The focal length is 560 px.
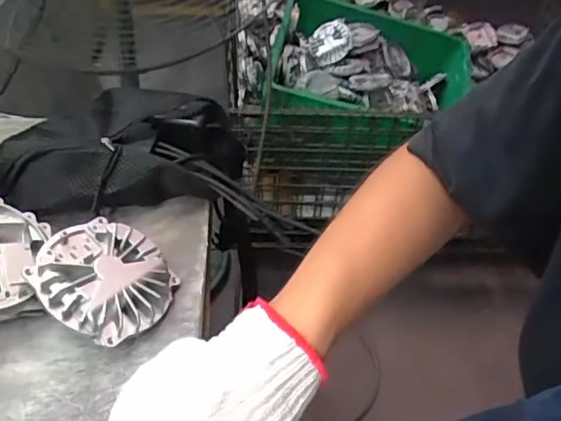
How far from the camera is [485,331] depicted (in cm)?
157.1

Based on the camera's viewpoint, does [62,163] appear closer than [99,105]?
Yes

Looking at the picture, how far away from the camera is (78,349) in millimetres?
442

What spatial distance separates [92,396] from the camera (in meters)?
0.411

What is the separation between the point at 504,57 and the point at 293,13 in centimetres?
104.1

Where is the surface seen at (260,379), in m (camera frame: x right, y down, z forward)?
(-0.011, 0.092, 0.305)

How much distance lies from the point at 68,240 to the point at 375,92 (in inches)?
47.01

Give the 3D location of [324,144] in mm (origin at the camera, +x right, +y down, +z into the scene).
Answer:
(107, -163, 1398)

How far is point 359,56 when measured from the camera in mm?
1547

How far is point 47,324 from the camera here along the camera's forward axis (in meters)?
0.451

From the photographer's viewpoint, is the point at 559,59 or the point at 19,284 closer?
the point at 559,59

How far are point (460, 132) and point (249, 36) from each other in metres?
1.551

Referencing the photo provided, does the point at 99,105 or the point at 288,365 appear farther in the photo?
the point at 99,105

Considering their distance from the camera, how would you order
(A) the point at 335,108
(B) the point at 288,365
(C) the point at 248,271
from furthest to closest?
1. (A) the point at 335,108
2. (C) the point at 248,271
3. (B) the point at 288,365

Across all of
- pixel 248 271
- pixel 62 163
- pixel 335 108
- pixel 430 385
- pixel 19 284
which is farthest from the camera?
pixel 430 385

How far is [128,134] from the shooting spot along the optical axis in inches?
22.48

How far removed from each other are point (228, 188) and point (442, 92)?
1.301 metres

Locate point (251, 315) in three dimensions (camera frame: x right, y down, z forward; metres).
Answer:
(-0.018, 0.065, 0.349)

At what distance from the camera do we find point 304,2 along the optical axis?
1700 millimetres

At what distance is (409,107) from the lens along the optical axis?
5.137ft

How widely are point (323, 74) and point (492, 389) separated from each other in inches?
38.34

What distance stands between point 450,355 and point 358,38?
2.958 ft

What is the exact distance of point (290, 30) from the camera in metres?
1.613
